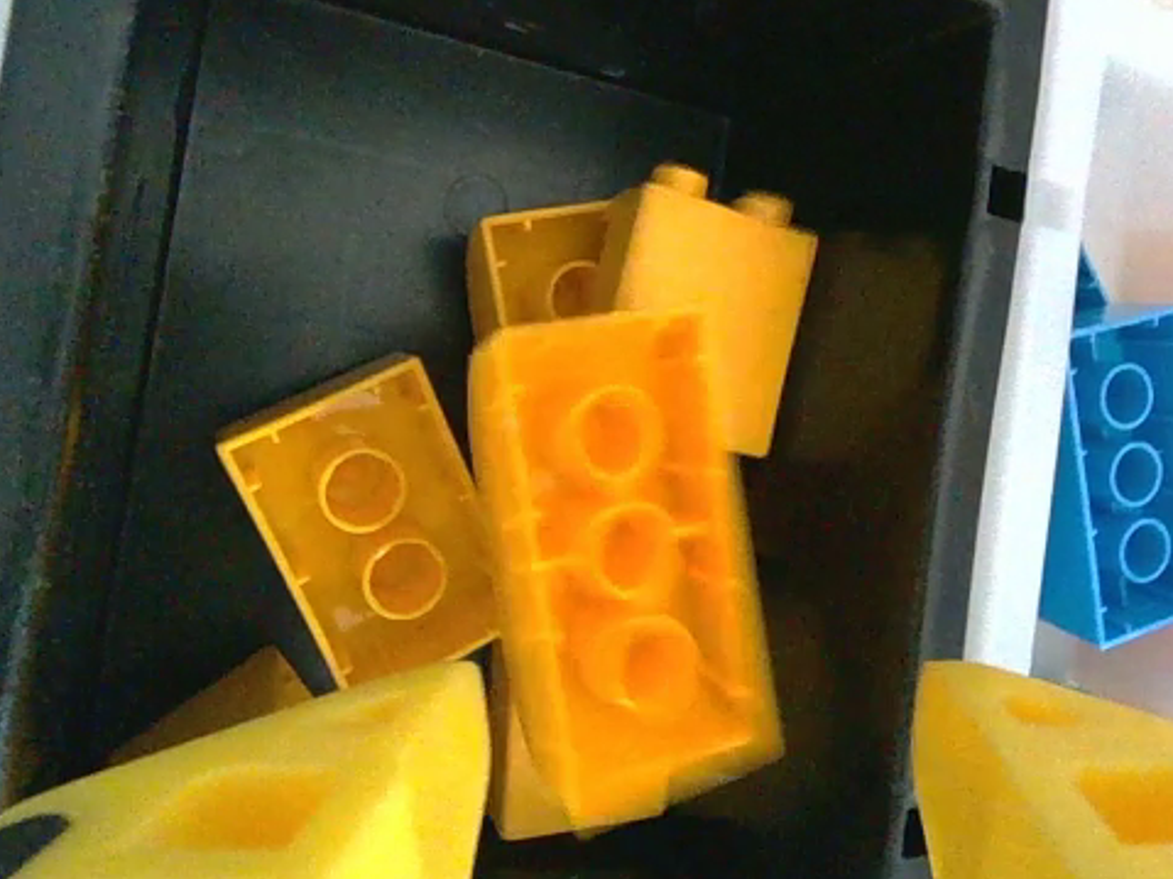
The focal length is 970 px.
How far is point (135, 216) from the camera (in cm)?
11.2
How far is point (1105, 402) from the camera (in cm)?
19.4
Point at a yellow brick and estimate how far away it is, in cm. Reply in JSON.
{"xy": [684, 248], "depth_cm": 15.3}
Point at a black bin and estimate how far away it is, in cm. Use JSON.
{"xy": [351, 8], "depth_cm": 16.4}
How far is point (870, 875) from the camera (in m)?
0.133
